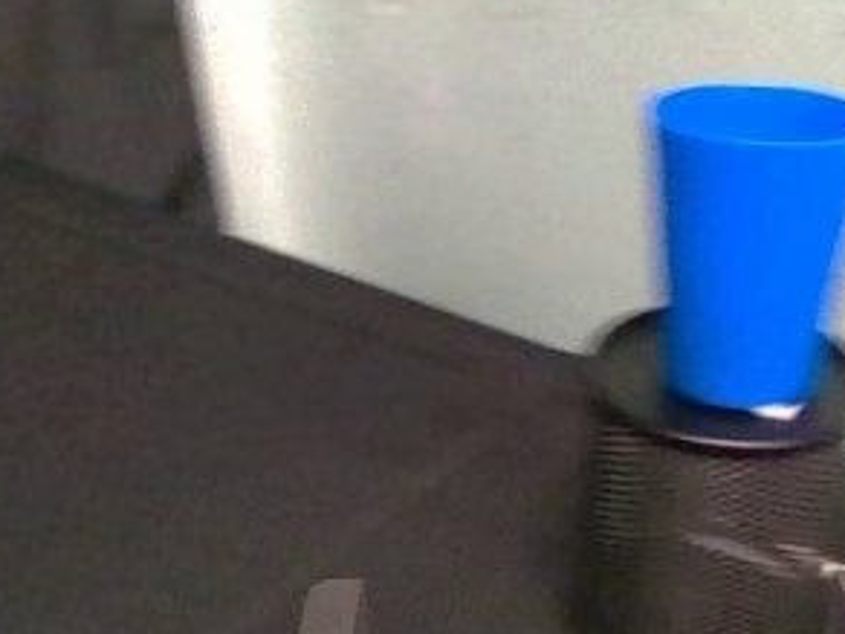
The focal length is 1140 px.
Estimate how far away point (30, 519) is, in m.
0.42
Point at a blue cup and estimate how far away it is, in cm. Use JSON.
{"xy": [759, 157], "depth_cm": 28.6}
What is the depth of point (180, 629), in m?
0.37
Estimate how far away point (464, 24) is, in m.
0.88
